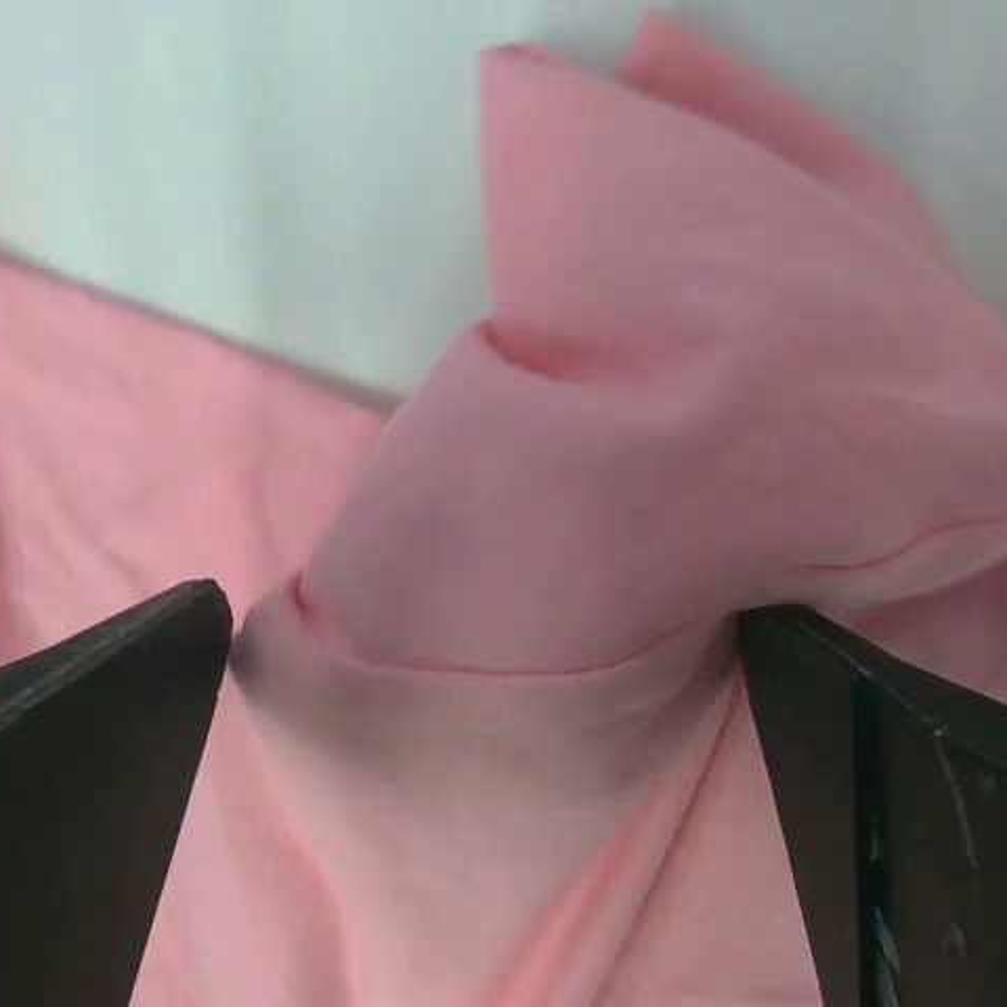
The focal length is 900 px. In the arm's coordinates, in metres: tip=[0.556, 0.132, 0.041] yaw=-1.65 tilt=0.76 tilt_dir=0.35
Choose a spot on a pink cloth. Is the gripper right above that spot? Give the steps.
Pink cloth: pixel (737, 420)
Going straight down, the gripper lands at: (485, 607)
Offset right in the picture: about 0.041 m
Offset up in the picture: about 0.032 m
Picture right, in the arm's axes = (cos(yaw), sin(yaw)) = (cos(-1.65), sin(-1.65)) = (-0.079, -0.997)
Picture up, in the arm's axes = (-sin(yaw), cos(yaw)) = (0.997, -0.079)
Move = offset right * picture right + offset up * picture up = 0.041 * (-0.079, -0.997) + 0.032 * (0.997, -0.079) = (0.029, -0.043) m
Target = tip + move = (0.556, 0.132) + (0.029, -0.043) = (0.585, 0.089) m
Distance to move = sqrt(0.029^2 + (-0.043)^2) = 0.052 m
Lined up (within 0.02 m)? 0.052 >= 0.02, so no
